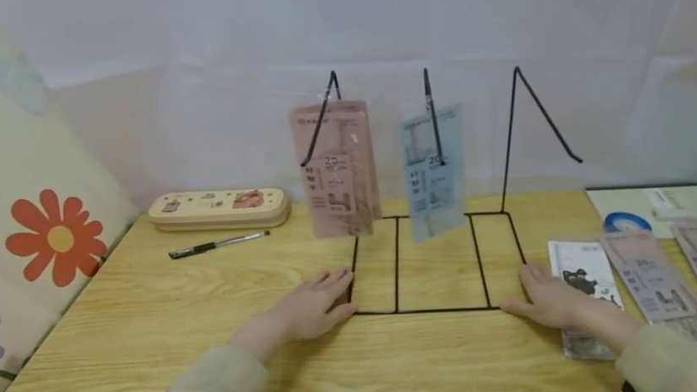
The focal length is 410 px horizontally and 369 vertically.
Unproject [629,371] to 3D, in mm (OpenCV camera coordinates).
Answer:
(260, 180, 336)

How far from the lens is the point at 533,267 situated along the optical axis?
0.555m

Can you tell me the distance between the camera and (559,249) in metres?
0.580

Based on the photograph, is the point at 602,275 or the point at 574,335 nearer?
the point at 574,335

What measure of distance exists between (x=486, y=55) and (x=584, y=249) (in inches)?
13.79

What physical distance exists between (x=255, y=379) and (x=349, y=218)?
255 millimetres

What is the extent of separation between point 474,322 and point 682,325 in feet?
0.851

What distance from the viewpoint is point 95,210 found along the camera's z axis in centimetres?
72.5

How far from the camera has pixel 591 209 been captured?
2.078 feet

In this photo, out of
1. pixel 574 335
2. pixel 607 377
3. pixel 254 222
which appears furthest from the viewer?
pixel 254 222

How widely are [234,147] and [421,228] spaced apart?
358 millimetres

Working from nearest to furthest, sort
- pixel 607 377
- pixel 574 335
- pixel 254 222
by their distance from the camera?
pixel 607 377 < pixel 574 335 < pixel 254 222

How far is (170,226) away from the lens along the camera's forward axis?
714mm

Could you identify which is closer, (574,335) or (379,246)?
(574,335)

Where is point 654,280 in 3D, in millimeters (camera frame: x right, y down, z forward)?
(420, 127, 497)

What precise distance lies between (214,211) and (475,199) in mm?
432

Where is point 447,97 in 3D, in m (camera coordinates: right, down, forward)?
(0.154, -0.169, 0.625)

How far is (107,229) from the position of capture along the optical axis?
740 mm

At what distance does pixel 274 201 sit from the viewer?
0.703 metres

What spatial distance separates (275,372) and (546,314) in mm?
328

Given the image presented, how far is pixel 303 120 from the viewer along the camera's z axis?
0.474 meters

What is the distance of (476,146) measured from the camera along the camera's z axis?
662mm
